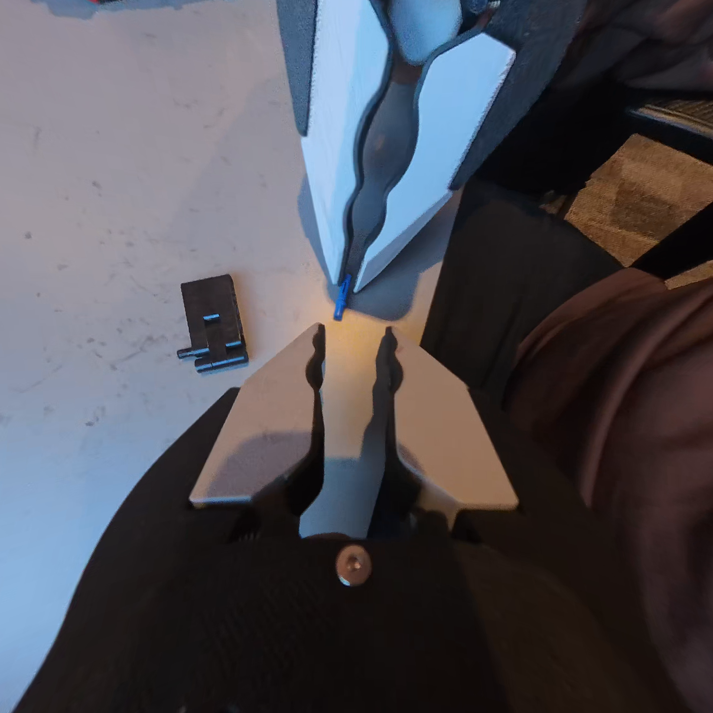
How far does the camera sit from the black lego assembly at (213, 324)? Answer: 14.9cm
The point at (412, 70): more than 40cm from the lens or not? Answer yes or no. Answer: no
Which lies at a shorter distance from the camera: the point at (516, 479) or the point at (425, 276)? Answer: the point at (516, 479)
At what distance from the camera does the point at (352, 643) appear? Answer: 4.2cm
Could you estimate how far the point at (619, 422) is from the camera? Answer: 16.2cm
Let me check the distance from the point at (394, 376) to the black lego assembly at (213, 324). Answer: 9.8cm
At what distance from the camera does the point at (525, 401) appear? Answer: 22.2cm
